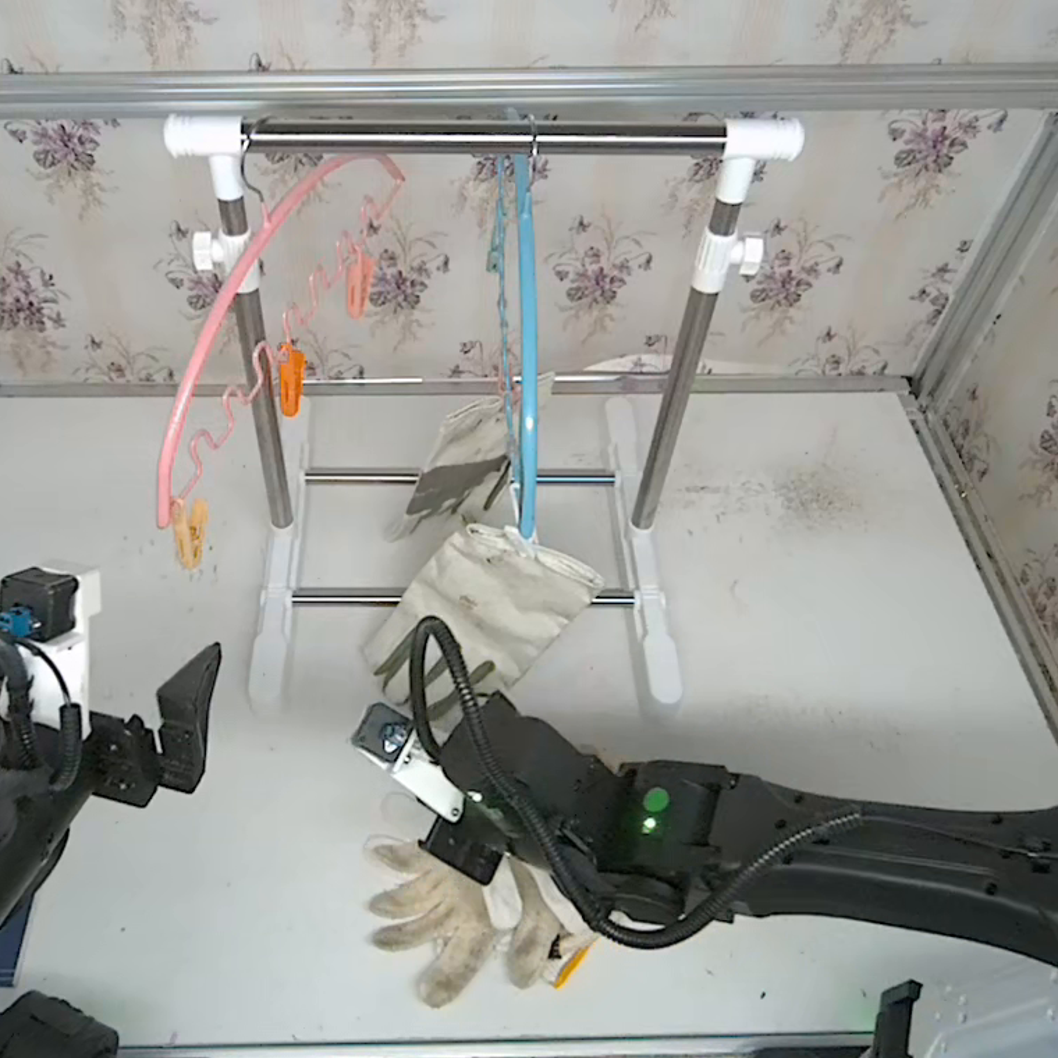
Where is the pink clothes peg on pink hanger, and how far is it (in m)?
(359, 273), 0.926 m
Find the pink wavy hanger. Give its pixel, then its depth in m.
(169, 429), 0.725 m
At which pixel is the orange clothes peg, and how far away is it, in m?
(293, 380), 0.872 m
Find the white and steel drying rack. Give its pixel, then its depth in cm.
(223, 145), 70.2 cm
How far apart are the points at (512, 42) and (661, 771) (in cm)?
70.4
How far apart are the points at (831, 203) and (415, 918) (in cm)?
84.5
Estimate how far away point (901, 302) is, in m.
1.21
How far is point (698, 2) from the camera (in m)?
0.94
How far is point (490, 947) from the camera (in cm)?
80.9
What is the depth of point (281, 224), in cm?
76.8
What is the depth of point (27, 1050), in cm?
65.1
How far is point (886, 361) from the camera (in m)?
1.28
